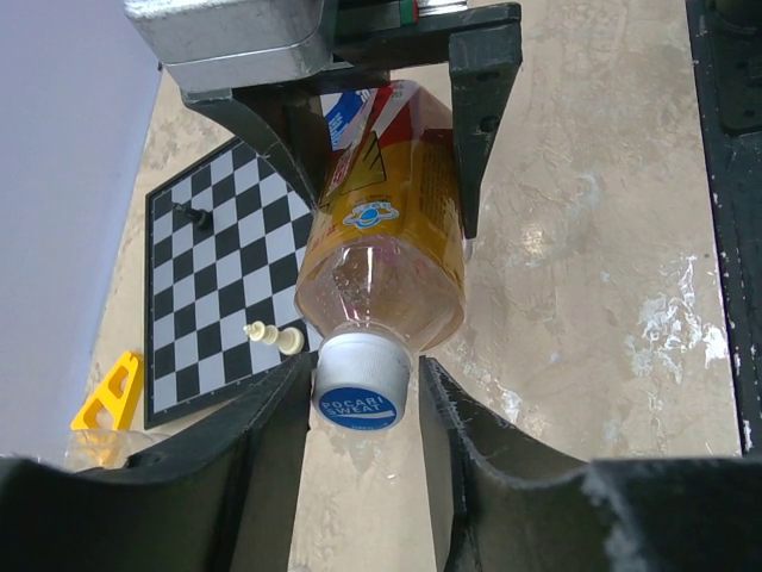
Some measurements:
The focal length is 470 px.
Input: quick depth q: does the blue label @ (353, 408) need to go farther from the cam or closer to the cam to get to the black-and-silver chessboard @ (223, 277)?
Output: farther
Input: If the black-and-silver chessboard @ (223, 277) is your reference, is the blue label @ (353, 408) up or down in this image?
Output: down
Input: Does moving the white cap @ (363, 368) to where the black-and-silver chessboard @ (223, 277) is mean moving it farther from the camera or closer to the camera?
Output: farther
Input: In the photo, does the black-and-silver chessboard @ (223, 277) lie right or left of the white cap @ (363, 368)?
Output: left
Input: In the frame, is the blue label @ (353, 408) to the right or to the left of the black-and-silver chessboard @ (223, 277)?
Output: right
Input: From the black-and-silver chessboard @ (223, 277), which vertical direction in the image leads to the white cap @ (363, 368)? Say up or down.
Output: down
